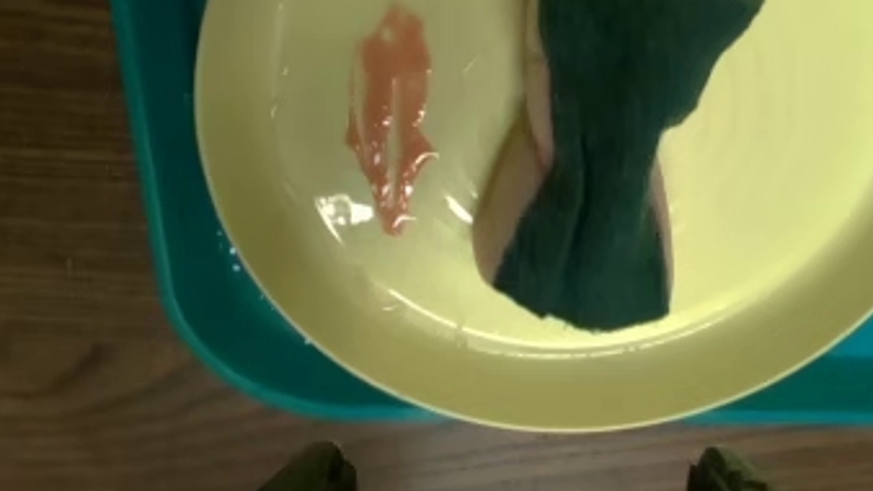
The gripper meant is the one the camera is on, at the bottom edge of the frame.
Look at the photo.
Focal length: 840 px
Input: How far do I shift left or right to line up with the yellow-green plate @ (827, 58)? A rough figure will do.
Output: Roughly 8 centimeters to the right.
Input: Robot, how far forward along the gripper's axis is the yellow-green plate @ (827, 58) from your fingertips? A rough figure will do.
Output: Something like 13 centimeters.
